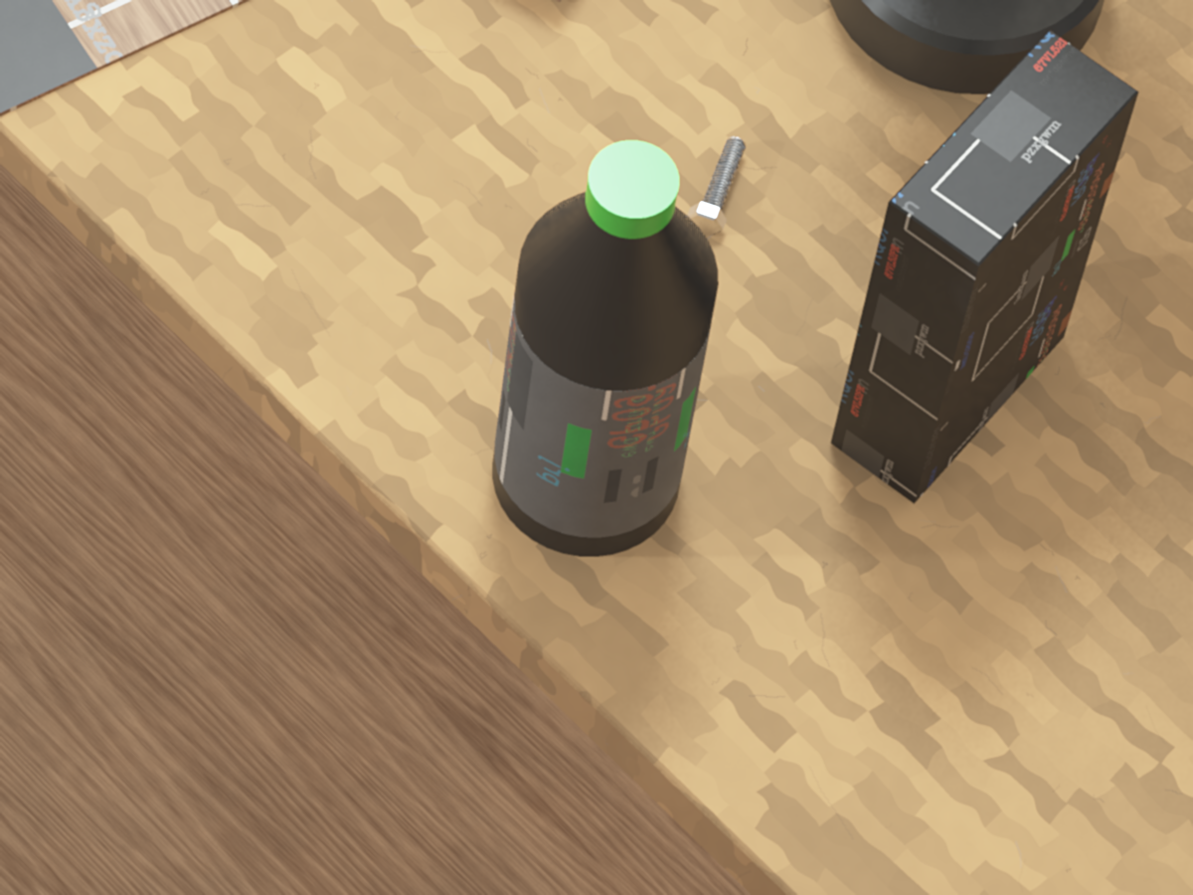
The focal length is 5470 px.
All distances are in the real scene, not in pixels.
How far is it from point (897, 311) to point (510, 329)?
0.439 feet

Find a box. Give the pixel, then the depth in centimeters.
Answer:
[981,265], 183.3 centimeters

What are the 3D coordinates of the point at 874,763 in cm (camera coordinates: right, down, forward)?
(9.8, 11.1, 192.4)

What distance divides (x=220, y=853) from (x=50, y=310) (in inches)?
12.69

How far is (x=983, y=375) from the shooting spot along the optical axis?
1.940 m

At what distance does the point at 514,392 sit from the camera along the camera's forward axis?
1.892 m

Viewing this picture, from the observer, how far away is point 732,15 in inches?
81.64

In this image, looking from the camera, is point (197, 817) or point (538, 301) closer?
point (538, 301)

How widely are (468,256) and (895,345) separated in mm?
189

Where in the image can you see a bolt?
(718,189)

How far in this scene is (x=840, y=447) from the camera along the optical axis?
6.504ft

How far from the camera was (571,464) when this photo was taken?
1.899 metres

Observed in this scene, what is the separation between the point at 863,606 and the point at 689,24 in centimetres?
25.3

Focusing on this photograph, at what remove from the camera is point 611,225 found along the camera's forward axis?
1.797m

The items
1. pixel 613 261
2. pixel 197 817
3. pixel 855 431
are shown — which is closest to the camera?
pixel 613 261

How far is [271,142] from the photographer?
6.659 feet

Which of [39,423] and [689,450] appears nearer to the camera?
[689,450]

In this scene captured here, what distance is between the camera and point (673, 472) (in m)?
1.930

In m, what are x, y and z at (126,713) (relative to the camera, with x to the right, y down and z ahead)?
(-0.235, 0.133, 2.732)
